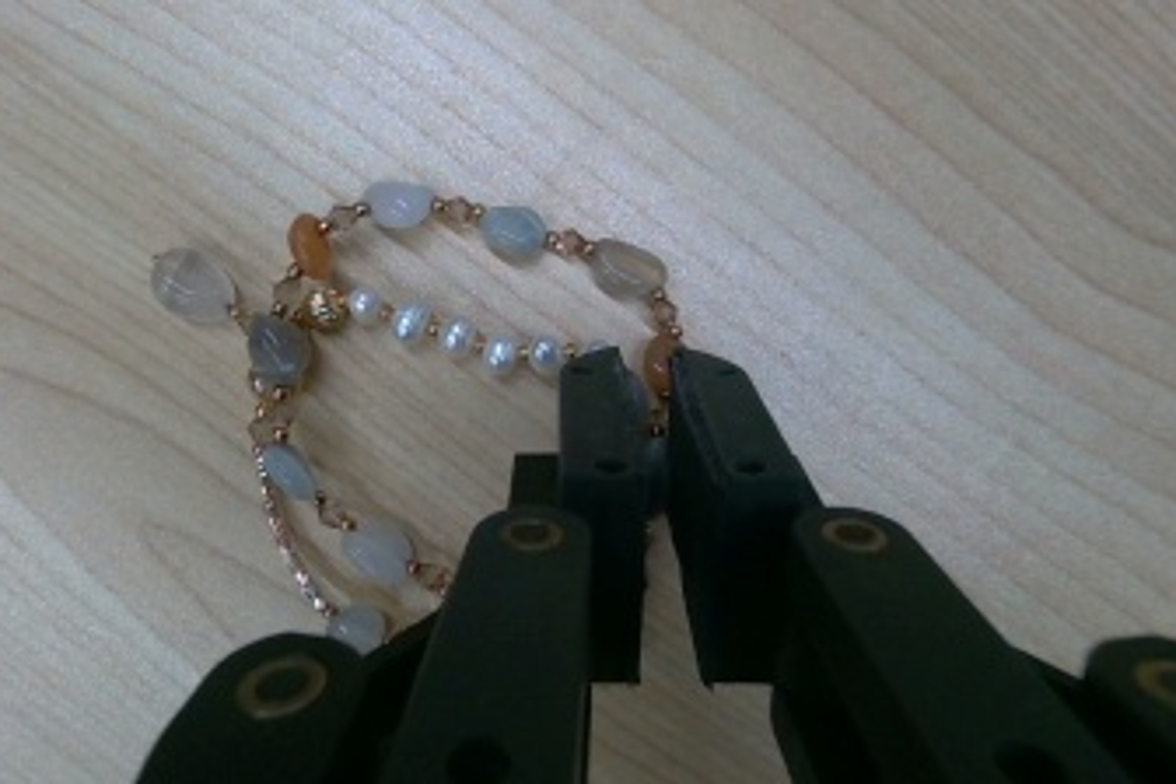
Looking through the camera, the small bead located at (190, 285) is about 11.4cm away.
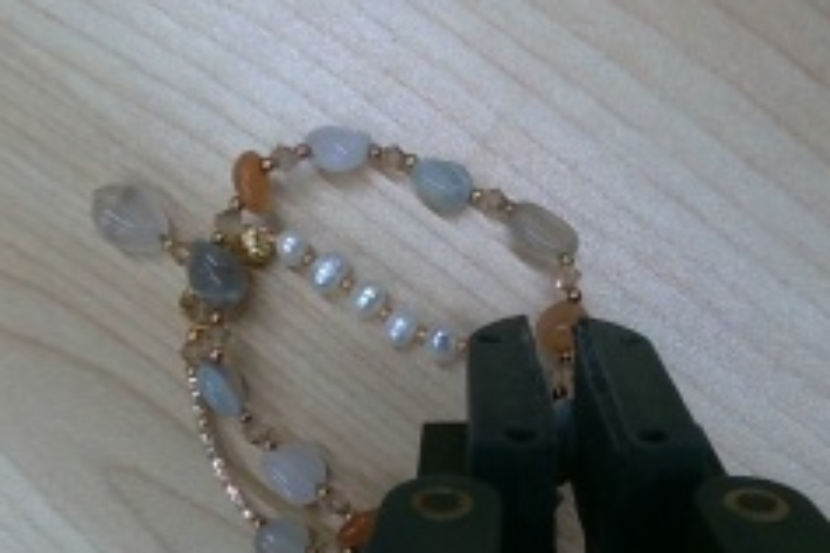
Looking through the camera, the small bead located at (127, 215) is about 12.2cm away.
